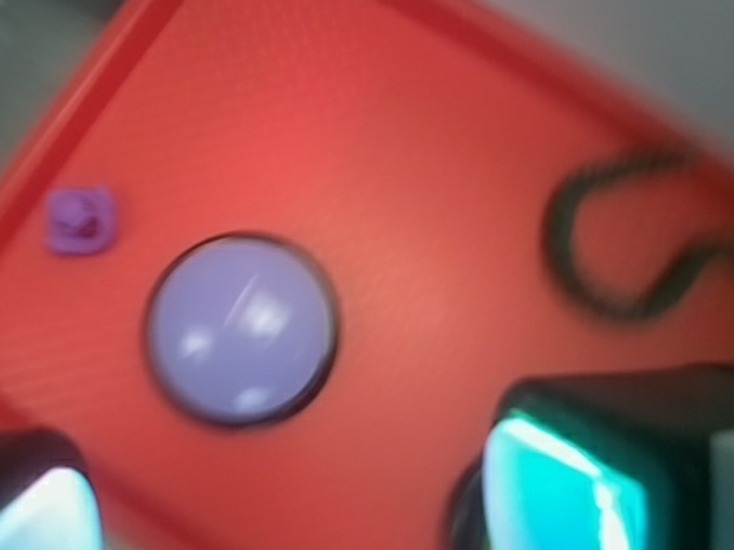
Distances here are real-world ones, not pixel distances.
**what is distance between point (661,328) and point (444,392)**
11.1 cm

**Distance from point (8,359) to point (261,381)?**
11.9 cm

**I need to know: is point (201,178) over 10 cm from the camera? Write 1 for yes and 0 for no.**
1

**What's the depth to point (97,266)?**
23.1 cm

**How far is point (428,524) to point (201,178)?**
18.5 cm

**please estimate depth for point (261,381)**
20.5 cm

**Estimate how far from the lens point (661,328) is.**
26.6 cm

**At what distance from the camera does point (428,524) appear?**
23.4 cm

